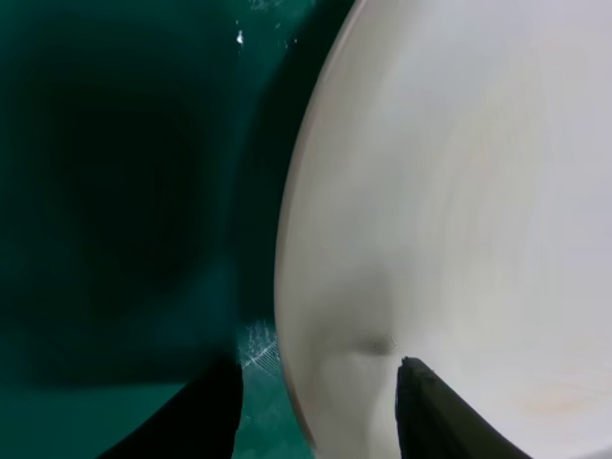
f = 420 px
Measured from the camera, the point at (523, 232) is 10.4 centimeters away.
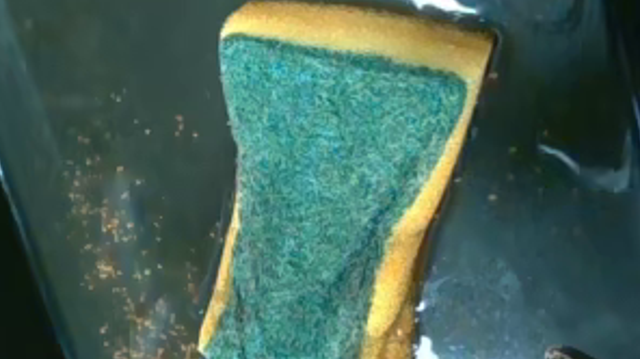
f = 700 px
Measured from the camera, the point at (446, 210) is 17.2 centimeters away.
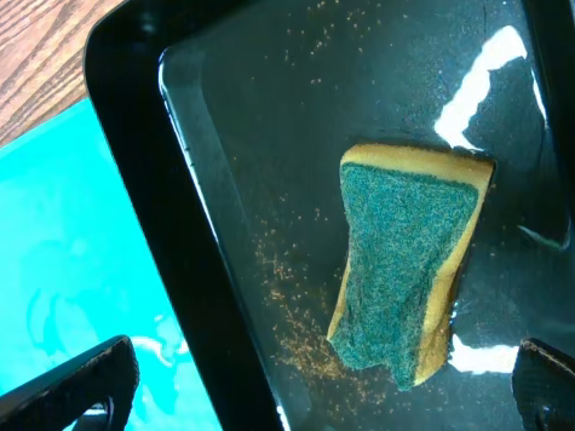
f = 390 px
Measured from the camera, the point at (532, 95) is 12.9 centimeters away.
